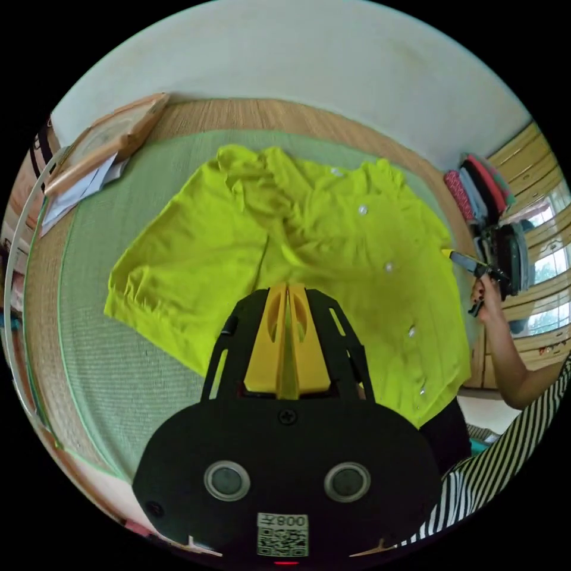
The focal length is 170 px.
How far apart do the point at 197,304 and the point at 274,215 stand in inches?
5.86

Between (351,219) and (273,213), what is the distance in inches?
5.45

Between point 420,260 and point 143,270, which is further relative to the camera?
point 420,260

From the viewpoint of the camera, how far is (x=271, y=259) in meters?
0.208

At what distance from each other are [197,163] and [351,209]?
0.928ft

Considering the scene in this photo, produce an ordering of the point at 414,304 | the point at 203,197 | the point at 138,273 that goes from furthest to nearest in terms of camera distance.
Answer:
the point at 414,304
the point at 203,197
the point at 138,273

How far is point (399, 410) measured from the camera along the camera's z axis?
20.6 cm

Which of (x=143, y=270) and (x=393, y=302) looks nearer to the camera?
(x=143, y=270)

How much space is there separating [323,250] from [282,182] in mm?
126

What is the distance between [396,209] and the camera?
293 mm

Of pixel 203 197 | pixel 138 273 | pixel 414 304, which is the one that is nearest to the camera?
pixel 138 273

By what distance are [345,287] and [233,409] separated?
21.2 centimetres

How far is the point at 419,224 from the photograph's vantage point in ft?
0.997

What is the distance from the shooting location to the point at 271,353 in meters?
0.074

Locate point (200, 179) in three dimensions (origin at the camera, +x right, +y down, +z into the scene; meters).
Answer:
(-0.126, -0.163, 0.192)

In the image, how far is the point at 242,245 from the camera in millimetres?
203

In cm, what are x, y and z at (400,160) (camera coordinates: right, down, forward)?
(42.9, -49.2, 42.7)

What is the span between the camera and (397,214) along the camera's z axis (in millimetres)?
291

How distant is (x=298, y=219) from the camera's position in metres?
0.229

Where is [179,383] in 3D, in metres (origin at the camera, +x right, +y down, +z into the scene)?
(-0.126, 0.109, 0.154)

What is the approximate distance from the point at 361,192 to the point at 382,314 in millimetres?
240

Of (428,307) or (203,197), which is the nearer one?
(203,197)

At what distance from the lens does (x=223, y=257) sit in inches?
7.67
